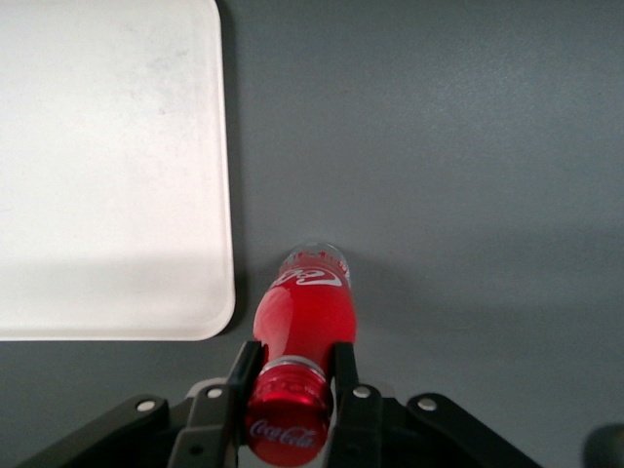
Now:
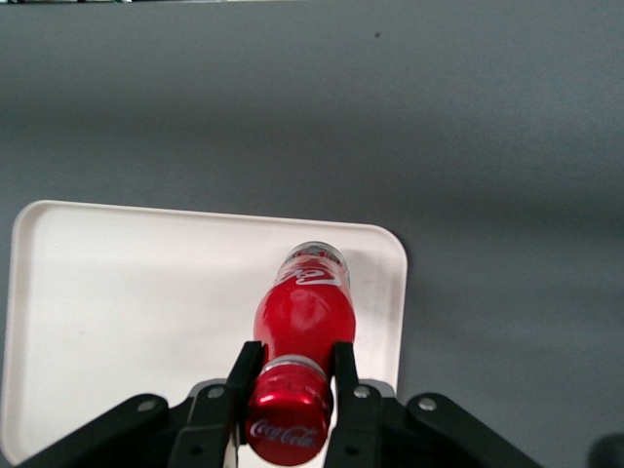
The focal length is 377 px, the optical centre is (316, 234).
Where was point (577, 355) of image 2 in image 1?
[438, 112]
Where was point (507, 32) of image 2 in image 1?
out of view
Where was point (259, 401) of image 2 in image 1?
moved
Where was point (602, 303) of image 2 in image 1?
[462, 45]
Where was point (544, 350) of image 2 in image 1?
[400, 111]
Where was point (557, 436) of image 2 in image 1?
[420, 210]
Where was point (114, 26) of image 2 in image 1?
out of view
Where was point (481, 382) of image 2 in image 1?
[331, 159]
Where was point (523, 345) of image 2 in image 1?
[375, 108]
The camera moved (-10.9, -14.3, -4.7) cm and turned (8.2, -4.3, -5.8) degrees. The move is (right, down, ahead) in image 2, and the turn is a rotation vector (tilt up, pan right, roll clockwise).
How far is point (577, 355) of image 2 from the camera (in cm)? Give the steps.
Match in image 1: (438, 112)
Lens distortion: small
Corrected for the turn = (438, 112) rotated by (-8.2, 4.3, 5.8) degrees = (475, 181)
Shift in y = 181 - 355 = -174 px
Pixels from centre = 181 - 234 = -53 px
Depth = (focal length * move down - pixels from centre * move ahead) / shift = (377 * (-14.3) - (-53) * (-4.7)) / (-174) = (-5391.1 - 249.1) / (-174) = -5640.2 / (-174) = 32.4 cm
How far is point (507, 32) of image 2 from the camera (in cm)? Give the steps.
Match in image 1: out of view, so can't triangulate
Depth ≈ 32.8 cm
